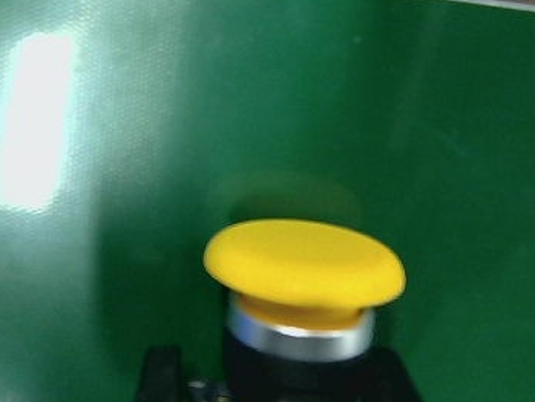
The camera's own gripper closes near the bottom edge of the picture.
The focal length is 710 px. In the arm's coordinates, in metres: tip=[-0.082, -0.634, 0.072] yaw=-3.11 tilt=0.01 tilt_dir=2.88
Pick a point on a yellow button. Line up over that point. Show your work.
Yellow button: at (330, 272)
Where the gripper would land: (281, 388)
Gap right in the picture ≈ 0.008 m
Gap up in the picture ≈ 0.033 m
Picture right, in the arm's axes = (cos(yaw), sin(yaw)) = (cos(-3.11), sin(-3.11)) = (-1.000, -0.032)
Picture up, in the arm's axes = (-sin(yaw), cos(yaw)) = (0.032, -1.000)
Move = gap right × picture right + gap up × picture up = 0.008 × (-1.000, -0.032) + 0.033 × (0.032, -1.000) = (-0.007, -0.033) m
New position = tip + move = (-0.082, -0.634) + (-0.007, -0.033) = (-0.089, -0.667) m
Distance to move = √((-0.007)² + (-0.033)²) = 0.034 m
Lined up before moving (within 0.02 m)? 0.034 ≥ 0.02, so no
